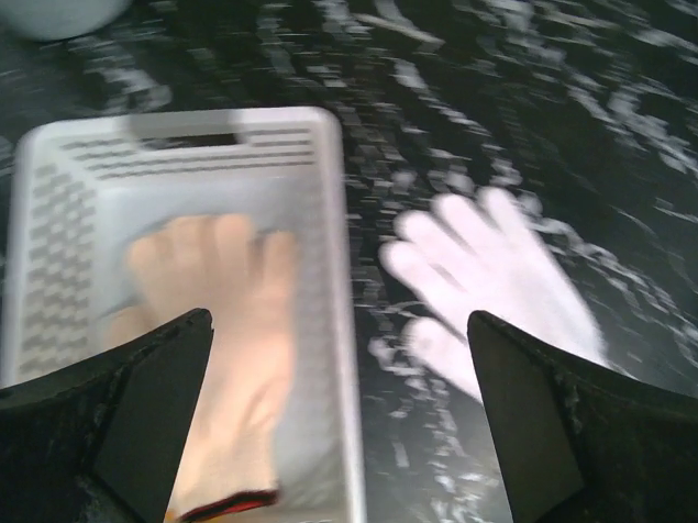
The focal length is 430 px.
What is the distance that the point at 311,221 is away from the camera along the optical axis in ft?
1.18

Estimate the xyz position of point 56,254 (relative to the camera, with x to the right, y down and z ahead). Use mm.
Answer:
(-209, -5, 301)

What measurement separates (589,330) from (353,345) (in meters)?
0.19

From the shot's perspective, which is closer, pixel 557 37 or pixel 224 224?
pixel 224 224

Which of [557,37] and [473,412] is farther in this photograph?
[557,37]

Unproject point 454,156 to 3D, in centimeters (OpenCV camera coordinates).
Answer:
(9.2, -9.2, 38.0)

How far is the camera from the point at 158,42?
0.40 m

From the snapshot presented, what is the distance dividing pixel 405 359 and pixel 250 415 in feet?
0.41

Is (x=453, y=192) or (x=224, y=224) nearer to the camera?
(x=224, y=224)

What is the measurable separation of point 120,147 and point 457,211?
10.56 inches

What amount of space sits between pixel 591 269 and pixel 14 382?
42.6cm

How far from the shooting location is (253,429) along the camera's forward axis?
292mm

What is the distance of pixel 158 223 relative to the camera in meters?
0.36

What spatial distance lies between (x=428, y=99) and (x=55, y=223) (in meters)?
0.32

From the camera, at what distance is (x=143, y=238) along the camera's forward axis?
12.98 inches

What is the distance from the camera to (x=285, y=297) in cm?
32.6

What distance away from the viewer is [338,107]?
38.9 centimetres

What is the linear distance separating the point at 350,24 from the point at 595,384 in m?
0.41

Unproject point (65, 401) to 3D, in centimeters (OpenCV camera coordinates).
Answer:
(-4.8, 2.4, 7.2)

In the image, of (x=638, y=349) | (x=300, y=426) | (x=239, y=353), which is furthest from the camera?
(x=638, y=349)

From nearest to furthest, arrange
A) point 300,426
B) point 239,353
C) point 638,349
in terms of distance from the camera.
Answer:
1. point 239,353
2. point 300,426
3. point 638,349

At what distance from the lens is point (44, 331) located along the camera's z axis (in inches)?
11.14

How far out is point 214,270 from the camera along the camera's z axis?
0.32 meters
